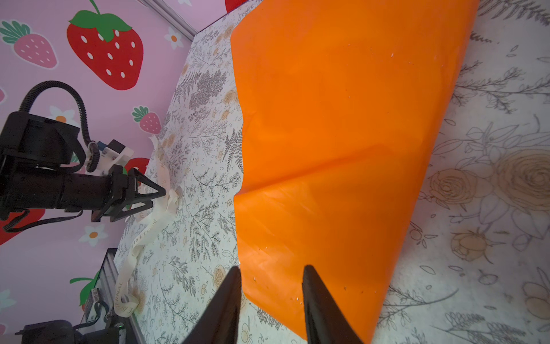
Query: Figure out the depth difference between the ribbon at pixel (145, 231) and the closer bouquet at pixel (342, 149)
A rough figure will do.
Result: 28 cm
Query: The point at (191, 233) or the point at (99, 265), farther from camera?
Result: the point at (99, 265)
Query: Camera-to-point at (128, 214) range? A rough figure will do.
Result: 37 cm
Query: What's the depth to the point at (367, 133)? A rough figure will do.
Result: 15 cm
